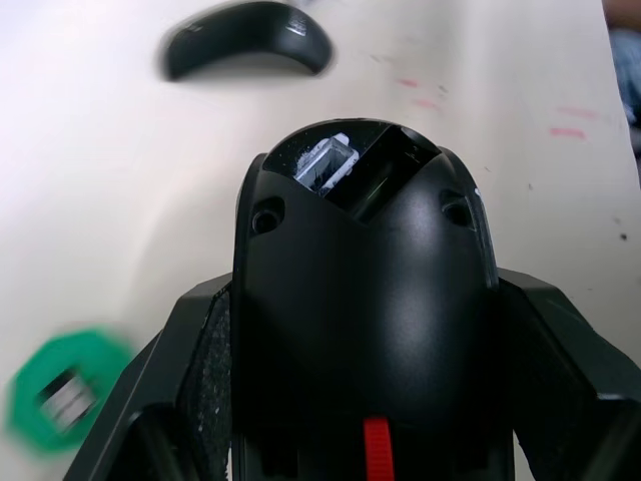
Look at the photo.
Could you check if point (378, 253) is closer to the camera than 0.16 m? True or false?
True.
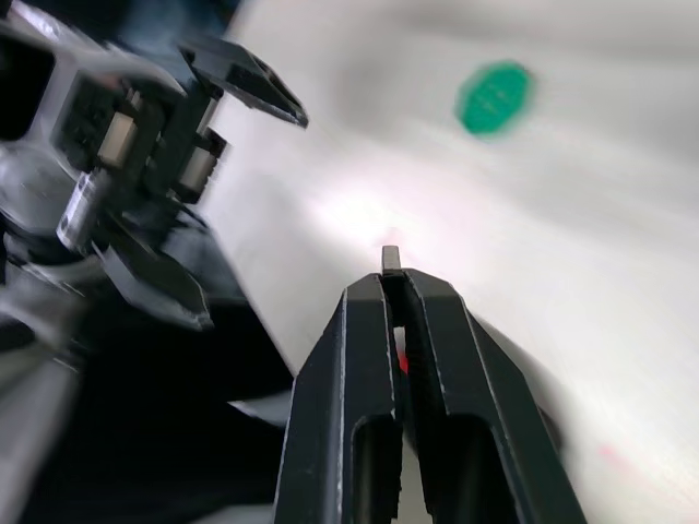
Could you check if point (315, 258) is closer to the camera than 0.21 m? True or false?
False.
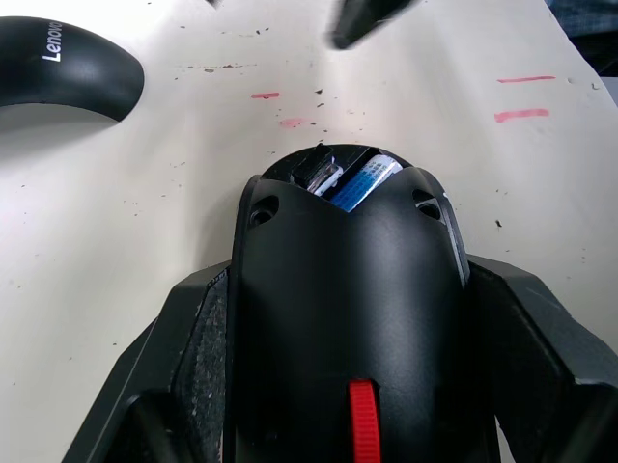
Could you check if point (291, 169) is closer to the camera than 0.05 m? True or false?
False.
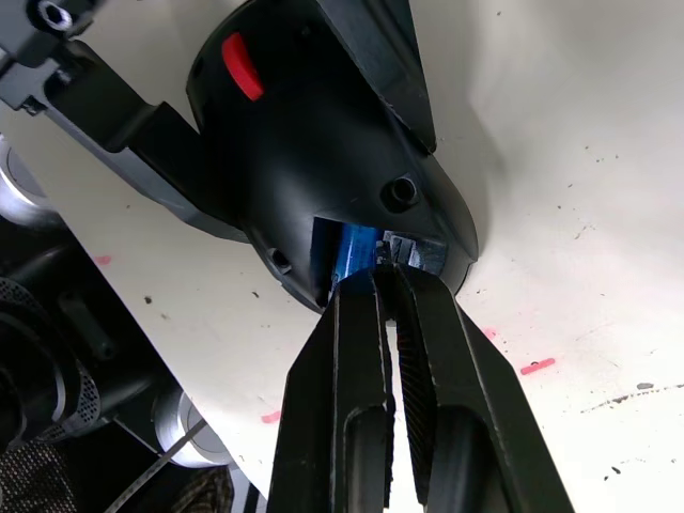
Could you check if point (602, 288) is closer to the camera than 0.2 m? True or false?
True.
